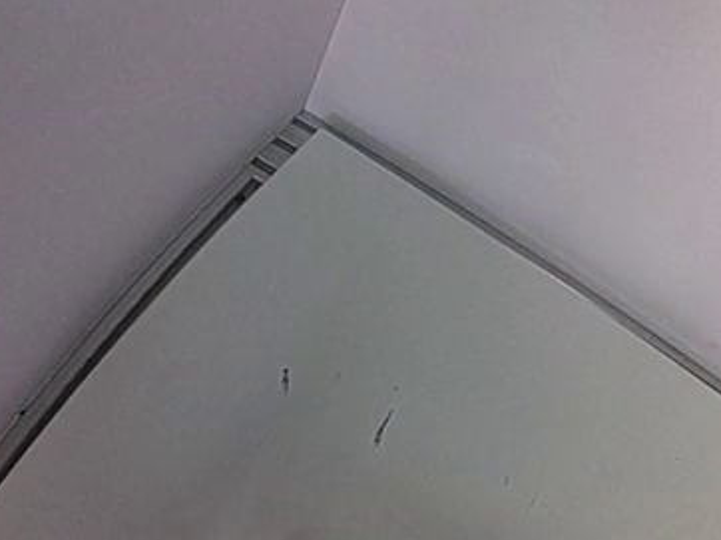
The depth of pixel [283, 210] is 45.5 centimetres.
A straight line from pixel [351, 176] to pixel [283, 210] would be 6.6 centimetres long.
The camera is separated from pixel [351, 176] by 49.4 centimetres.
